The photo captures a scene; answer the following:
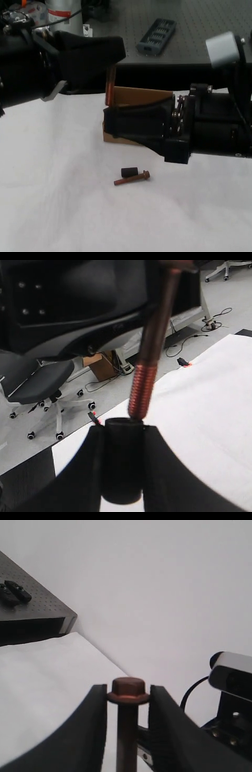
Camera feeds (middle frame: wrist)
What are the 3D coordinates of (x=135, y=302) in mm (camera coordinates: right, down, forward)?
(3, -29, 88)

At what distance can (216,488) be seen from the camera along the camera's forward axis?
0.399 meters

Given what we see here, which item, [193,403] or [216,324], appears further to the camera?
[216,324]

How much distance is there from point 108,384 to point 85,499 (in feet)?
8.018

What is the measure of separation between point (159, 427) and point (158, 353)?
0.481 m

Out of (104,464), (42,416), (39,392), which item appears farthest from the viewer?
(42,416)

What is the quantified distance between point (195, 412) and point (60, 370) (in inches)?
68.66

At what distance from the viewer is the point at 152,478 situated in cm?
8.9

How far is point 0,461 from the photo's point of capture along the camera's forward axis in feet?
7.282

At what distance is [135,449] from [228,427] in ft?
1.384

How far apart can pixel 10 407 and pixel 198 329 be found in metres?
2.375

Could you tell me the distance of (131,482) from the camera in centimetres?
10.8

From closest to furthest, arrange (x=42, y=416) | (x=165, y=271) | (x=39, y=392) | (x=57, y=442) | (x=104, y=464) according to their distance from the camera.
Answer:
(x=165, y=271)
(x=104, y=464)
(x=57, y=442)
(x=39, y=392)
(x=42, y=416)

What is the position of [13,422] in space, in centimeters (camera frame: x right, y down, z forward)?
(-120.4, 38.8, 275.8)

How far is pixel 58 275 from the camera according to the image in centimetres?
9.2

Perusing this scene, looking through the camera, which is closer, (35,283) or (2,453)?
(35,283)

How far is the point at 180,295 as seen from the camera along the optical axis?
0.092m

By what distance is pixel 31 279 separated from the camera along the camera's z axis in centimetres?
9.4

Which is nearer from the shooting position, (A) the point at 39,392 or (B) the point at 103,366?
(A) the point at 39,392

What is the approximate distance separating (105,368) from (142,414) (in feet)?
8.005

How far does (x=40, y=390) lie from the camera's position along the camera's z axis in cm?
195.6

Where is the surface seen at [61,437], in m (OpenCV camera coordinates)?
(-0.520, 0.413, 2.070)

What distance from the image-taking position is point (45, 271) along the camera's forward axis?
0.091 metres
